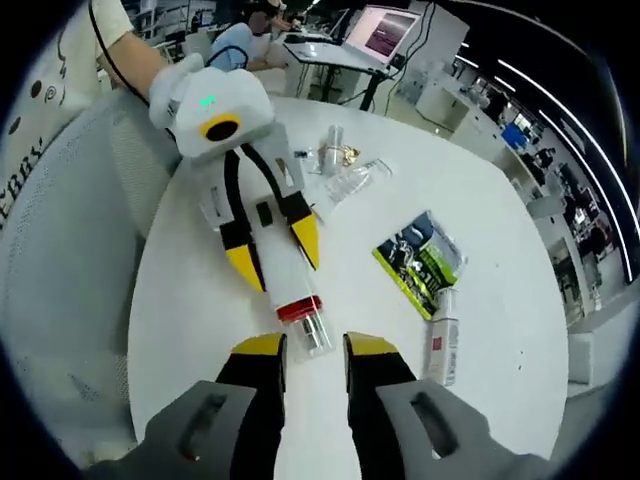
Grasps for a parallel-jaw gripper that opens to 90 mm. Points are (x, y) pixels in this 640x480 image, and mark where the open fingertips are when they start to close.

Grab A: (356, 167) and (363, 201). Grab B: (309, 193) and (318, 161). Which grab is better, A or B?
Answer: A

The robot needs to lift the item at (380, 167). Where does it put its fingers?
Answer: [[347, 168], [373, 200]]

